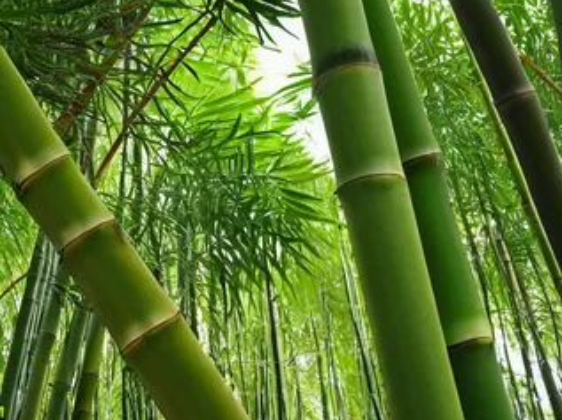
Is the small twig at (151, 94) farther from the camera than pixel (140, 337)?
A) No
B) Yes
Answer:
B) Yes
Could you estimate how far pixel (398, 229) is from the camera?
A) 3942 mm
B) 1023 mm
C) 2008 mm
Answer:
C) 2008 mm
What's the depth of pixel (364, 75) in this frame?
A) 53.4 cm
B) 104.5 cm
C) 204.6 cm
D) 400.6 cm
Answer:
C) 204.6 cm
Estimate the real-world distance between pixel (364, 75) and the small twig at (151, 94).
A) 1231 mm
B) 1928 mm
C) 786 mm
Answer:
B) 1928 mm
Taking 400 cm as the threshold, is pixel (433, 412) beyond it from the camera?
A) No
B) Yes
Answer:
A) No
